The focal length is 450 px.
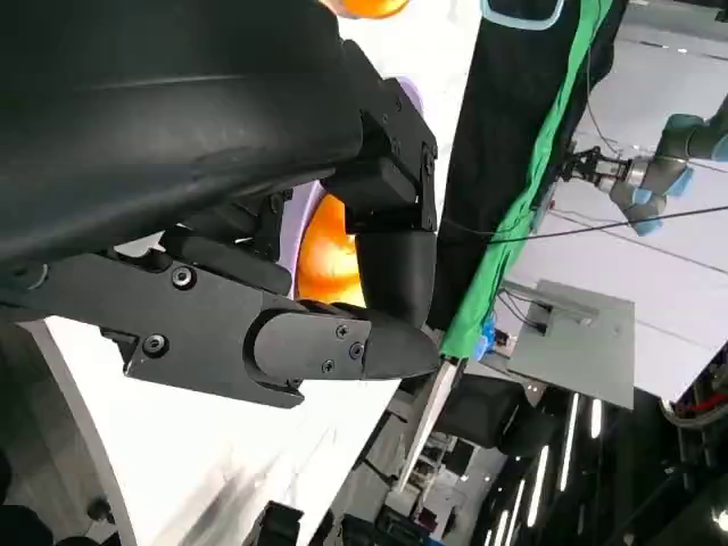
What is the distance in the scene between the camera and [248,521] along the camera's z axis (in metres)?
0.407

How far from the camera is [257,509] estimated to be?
1.367 feet

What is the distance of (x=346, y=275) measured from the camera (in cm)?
32.0
